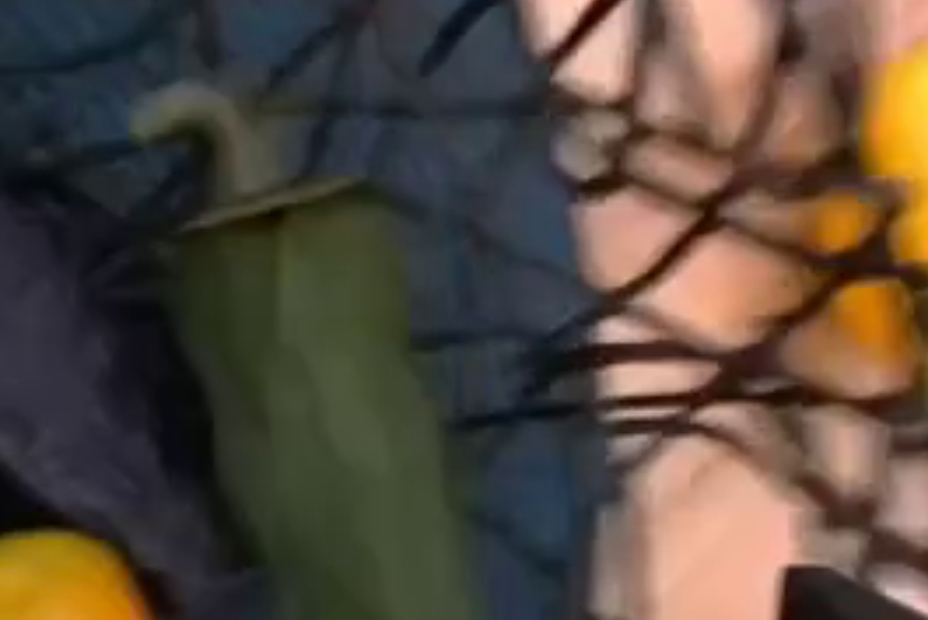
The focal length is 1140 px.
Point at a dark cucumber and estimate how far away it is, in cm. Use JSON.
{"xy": [330, 488], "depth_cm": 16.5}
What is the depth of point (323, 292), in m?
0.157
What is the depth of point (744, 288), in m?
0.263
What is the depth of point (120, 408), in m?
0.163
